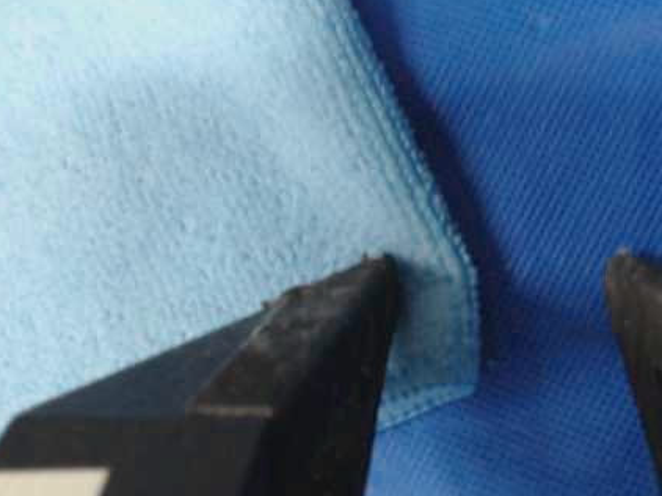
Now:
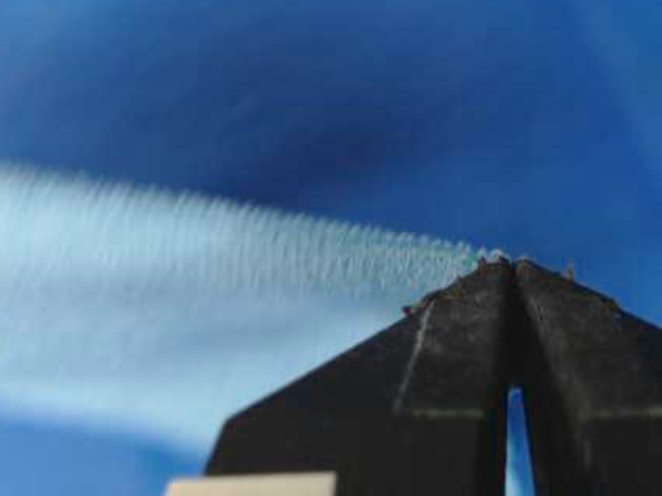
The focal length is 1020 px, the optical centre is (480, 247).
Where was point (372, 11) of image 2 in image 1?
out of view
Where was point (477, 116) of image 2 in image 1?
out of view
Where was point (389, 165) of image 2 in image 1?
out of view
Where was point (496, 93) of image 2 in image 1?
out of view
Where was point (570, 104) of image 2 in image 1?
out of view
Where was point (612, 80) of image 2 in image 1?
out of view
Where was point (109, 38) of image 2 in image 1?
out of view
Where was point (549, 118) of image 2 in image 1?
out of view
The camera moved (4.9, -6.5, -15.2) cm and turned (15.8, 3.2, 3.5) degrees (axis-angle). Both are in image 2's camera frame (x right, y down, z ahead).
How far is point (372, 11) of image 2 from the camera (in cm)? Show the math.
In image 1: out of view, so can't triangulate
Depth ≈ 36.3 cm
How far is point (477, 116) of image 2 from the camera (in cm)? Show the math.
In image 1: out of view, so can't triangulate
Depth ≈ 34.8 cm
